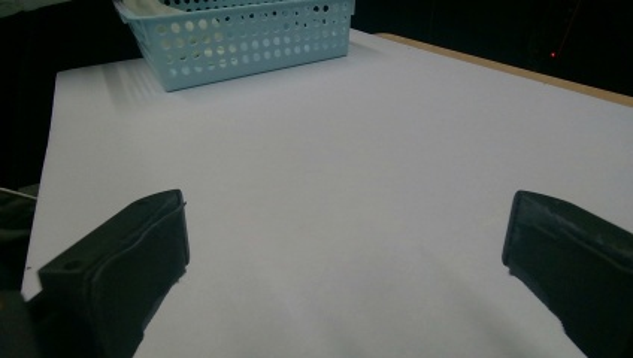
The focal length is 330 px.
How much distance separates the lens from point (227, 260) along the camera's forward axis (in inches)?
6.78

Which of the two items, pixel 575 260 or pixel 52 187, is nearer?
pixel 575 260

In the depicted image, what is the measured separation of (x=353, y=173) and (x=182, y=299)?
13.7 cm

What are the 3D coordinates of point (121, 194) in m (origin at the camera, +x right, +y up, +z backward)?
(-0.130, -0.010, -0.217)

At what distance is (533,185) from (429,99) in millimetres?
158

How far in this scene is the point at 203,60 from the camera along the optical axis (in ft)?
1.207

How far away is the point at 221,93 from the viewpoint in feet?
1.192

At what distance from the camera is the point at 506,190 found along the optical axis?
0.219m

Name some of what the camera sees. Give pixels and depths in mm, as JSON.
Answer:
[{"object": "basket", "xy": [247, 38], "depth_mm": 383}]

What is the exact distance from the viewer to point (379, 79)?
39.8 cm

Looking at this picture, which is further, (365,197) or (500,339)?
(365,197)

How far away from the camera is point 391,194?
0.217 metres

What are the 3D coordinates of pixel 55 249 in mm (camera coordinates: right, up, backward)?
(-143, -39, -177)

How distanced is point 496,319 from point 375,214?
0.083 metres

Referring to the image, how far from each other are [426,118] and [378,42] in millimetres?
296

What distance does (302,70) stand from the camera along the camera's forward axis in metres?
0.423

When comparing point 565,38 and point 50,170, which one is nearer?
point 50,170

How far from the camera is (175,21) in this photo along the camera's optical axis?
0.334 meters
